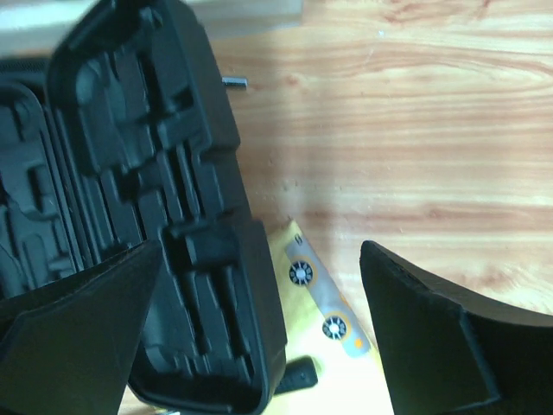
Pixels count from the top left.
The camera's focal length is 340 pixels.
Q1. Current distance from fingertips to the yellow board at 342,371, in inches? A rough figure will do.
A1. 7

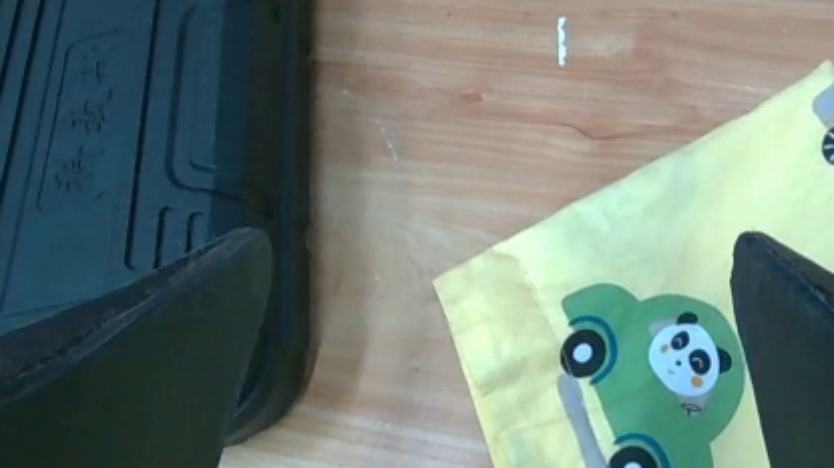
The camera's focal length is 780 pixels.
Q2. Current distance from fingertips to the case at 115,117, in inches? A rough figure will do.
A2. 9

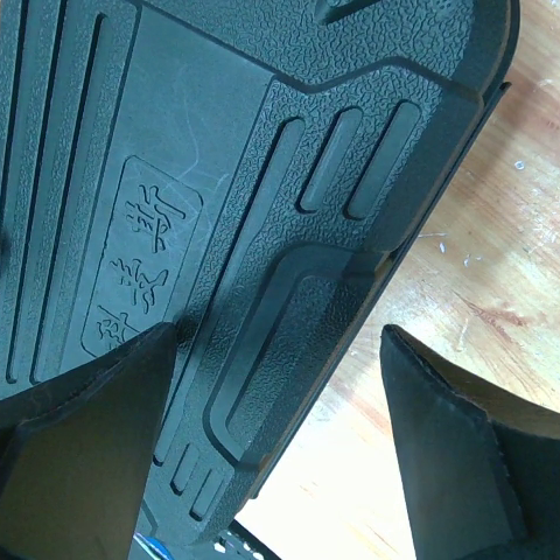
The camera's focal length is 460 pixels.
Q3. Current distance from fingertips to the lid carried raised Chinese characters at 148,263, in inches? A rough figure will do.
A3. 2

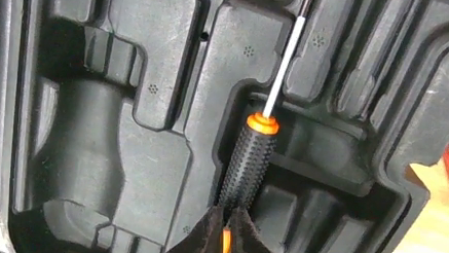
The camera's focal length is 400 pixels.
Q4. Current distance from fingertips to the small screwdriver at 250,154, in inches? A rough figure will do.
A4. 1

